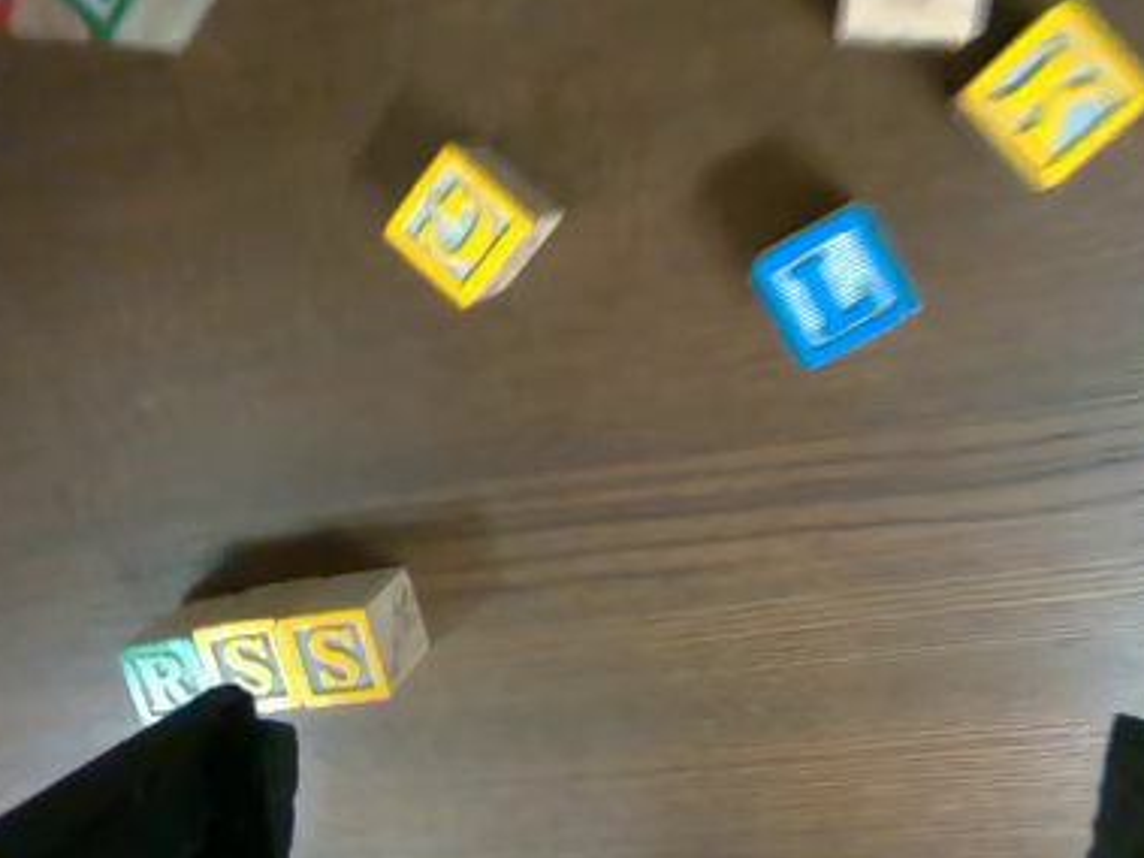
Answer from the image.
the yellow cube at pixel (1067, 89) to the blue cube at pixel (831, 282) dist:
7 centimetres.
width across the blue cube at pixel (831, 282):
3 centimetres.
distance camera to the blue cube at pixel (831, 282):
24 centimetres.
